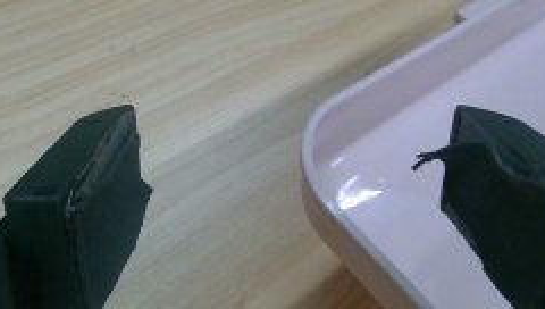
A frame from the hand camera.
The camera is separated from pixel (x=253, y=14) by 0.287 m.
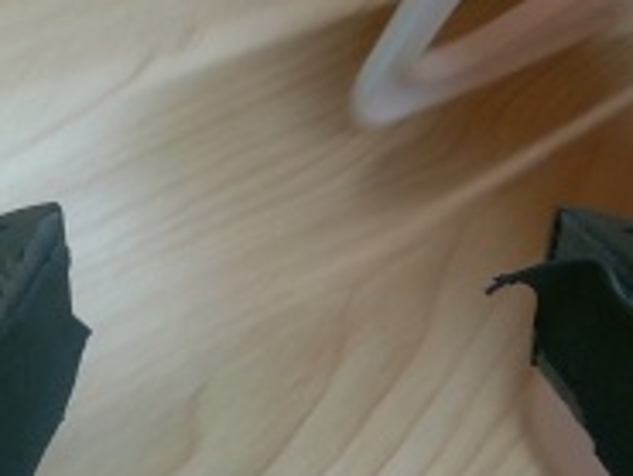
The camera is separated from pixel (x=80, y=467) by 0.163 m.
